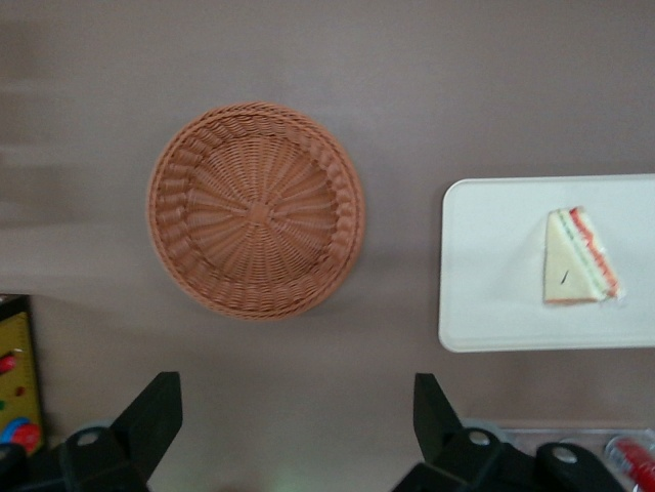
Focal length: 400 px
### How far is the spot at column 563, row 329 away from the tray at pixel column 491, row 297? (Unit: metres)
0.128 m.

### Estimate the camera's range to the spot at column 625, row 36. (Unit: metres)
0.534 m.

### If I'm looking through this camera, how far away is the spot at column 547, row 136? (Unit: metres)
0.560 m.

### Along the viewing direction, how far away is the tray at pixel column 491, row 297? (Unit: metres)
0.605 m.

